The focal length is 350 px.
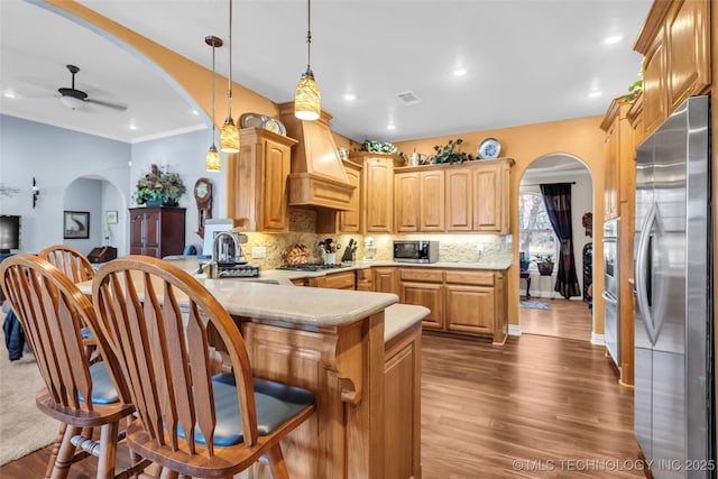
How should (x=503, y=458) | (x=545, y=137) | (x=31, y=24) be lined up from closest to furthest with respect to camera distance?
(x=503, y=458), (x=31, y=24), (x=545, y=137)

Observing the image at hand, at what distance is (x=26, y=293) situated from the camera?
1.22m

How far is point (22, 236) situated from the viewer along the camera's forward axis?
5.72m

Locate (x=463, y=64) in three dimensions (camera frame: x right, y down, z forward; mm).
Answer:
(930, -1551, 3137)

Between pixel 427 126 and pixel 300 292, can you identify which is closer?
pixel 300 292

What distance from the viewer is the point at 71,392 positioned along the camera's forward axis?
3.92 ft

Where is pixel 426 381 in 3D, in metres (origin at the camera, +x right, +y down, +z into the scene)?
(0.59, 1.24, 3.09)

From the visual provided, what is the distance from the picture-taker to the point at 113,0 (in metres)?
2.34

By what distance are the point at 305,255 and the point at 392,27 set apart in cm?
265

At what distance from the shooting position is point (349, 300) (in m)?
1.21

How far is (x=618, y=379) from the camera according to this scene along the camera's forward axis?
10.3ft

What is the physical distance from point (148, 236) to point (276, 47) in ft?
14.5

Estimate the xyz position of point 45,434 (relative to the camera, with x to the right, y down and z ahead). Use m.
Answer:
(-1.97, 1.23, 2.23)

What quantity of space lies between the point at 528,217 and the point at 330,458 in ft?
26.4

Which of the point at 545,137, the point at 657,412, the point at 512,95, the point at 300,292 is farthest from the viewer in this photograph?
the point at 545,137

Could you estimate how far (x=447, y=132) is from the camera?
5109mm

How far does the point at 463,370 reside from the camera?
338 centimetres

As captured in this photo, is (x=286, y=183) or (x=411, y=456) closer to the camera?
(x=411, y=456)

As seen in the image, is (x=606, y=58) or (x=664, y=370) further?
(x=606, y=58)

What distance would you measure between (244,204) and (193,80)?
1.18m

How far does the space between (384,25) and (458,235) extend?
126 inches

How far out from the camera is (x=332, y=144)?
436 cm

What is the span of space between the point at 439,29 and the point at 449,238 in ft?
10.2
